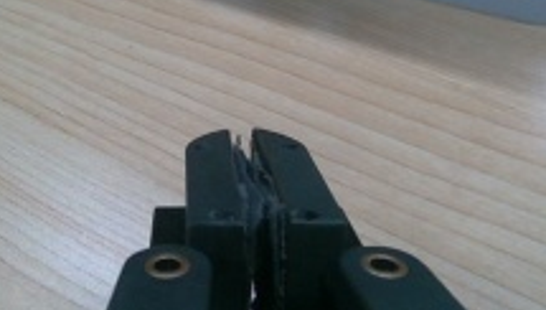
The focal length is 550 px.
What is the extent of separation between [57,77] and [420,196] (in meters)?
0.142

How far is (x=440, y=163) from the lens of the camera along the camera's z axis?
7.14 inches

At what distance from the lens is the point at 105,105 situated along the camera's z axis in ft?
0.656

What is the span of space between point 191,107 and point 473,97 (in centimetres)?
9.7

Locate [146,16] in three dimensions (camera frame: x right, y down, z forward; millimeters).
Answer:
(-56, -60, 234)

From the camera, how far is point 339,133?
190 mm

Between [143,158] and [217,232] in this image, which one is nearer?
[217,232]

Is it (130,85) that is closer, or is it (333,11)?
(130,85)

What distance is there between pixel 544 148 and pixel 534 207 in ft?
0.078

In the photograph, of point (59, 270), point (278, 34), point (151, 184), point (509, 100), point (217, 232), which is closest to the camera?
point (217, 232)

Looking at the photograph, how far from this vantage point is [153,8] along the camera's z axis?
23.7 cm

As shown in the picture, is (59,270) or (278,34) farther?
(278,34)

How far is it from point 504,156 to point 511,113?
0.019 metres

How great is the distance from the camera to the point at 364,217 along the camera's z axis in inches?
6.64

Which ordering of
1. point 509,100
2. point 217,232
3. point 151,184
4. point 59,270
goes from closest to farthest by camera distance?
point 217,232, point 59,270, point 151,184, point 509,100

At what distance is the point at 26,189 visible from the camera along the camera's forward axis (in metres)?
0.176

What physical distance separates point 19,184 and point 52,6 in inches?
4.06

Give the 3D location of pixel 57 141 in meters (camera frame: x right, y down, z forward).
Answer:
(-0.077, -0.005, 0.189)

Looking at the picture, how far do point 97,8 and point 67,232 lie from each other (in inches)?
4.61

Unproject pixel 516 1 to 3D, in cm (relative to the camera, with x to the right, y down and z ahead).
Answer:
(9.0, -5.8, 22.1)

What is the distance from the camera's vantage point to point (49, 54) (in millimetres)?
220

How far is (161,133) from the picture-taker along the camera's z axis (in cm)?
19.1

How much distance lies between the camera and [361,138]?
0.188 metres
